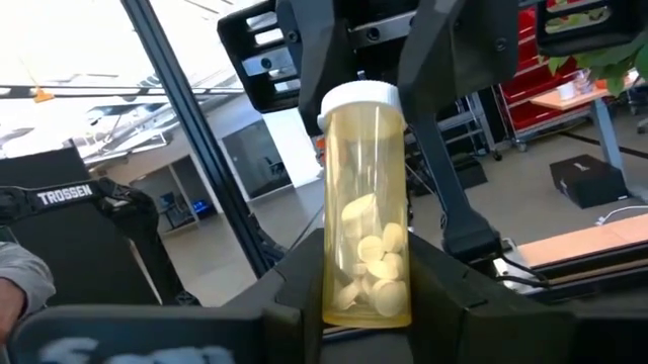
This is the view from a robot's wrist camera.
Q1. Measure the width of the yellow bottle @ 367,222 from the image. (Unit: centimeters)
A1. I'd say 2.4 centimeters.

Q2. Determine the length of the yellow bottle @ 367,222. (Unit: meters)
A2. Estimated 0.073 meters.

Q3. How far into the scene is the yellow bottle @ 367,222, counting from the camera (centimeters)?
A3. The camera is 8.9 centimeters from the yellow bottle @ 367,222.

